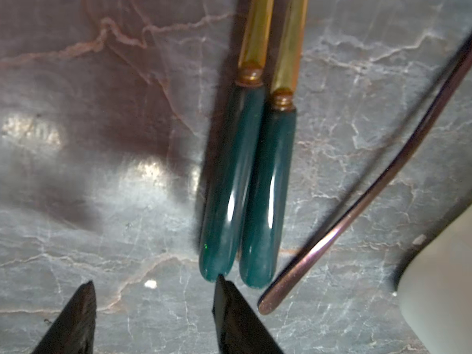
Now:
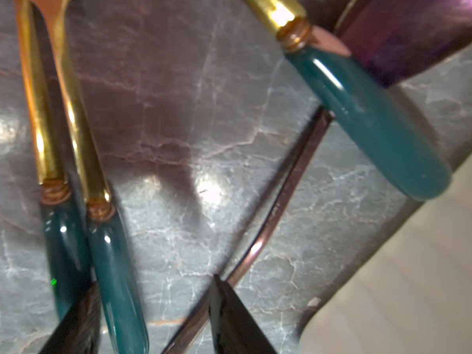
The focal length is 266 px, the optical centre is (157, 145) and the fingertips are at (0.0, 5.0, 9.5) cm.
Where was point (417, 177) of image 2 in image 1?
out of view
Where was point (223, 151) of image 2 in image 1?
[389, 55]
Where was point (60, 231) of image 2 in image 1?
[245, 119]
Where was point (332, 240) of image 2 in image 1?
[456, 166]
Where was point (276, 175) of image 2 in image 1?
[429, 87]
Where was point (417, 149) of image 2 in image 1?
out of view
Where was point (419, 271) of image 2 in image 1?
out of view
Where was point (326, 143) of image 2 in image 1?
out of view
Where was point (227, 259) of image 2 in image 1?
[358, 181]
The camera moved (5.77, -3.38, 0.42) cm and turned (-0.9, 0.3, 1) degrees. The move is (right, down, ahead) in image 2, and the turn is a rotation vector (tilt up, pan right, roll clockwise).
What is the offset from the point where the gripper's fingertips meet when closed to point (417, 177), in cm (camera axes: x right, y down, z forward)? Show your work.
Match in image 1: out of view, so can't triangulate
Depth ≈ 8.2 cm
Right of the camera = (x - centre x) × depth / focal length = (417 - 157) × 8.2 / 266 = 8.0 cm
Down from the camera = (y - centre y) × depth / focal length = (177 - 145) × 8.2 / 266 = 1.0 cm
Offset = (right, down, depth) - fingertips = (8.0, 1.0, 8.2) - (0.0, 5.0, 9.5) = (8.0, -4.0, -1.3) cm
Would closing now pinch that exact spot? no
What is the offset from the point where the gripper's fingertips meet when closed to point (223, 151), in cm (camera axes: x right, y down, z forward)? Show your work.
Match in image 1: (389, 55)
Lens distortion: small
With the camera's turn undone = (389, 55) rotated by (0.9, -0.3, -1) degrees = (386, 47)
Shift in x = 386 - 223 = 163 px
Pixels from centre = 386 - 157 = 229 px
Depth = (focal length × move right - pixels from centre × move ahead) / shift = (266 × 5.77 - 229 × 0.42) / 163 = (1534.82 - 96.18) / 163 = 1438.64 / 163 = 8.8 cm
Right of the camera = (x - centre x) × depth / focal length = (223 - 157) × 8.8 / 266 = 2.2 cm
Down from the camera = (y - centre y) × depth / focal length = (151 - 145) × 8.8 / 266 = 0.2 cm
Offset = (right, down, depth) - fingertips = (2.2, 0.2, 8.8) - (0.0, 5.0, 9.5) = (2.2, -4.8, -0.7) cm
Would closing now pinch that exact spot? no
